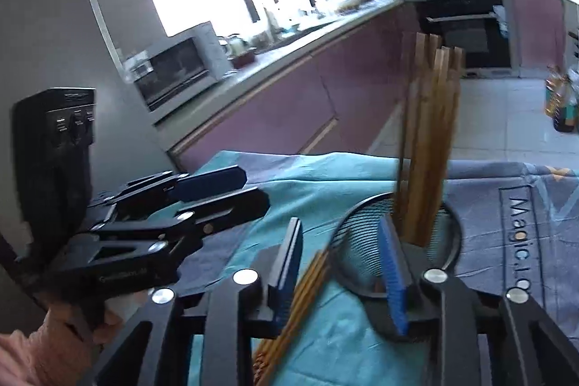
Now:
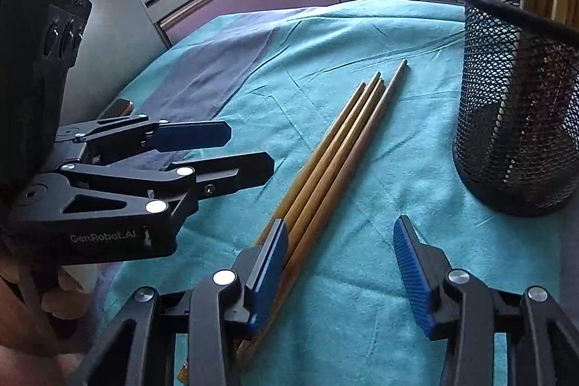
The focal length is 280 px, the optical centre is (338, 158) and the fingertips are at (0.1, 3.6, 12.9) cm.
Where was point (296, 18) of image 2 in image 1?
[278, 178]
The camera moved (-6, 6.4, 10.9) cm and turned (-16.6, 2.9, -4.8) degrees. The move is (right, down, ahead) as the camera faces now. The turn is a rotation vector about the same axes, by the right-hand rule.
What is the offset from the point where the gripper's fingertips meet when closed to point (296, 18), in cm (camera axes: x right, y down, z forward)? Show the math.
Same point in image 1: (278, 178)
Lens distortion: too large to triangulate
Depth ≈ 28.8 cm
Right of the camera ≈ -4.8 cm
Down from the camera ≈ -15.9 cm
From the fingertips = (right, down, depth) − fingertips = (-4.8, -15.9, 28.8) − (0.1, 3.6, 12.9) = (-4.9, -19.5, 15.9) cm
Between the fingers? no
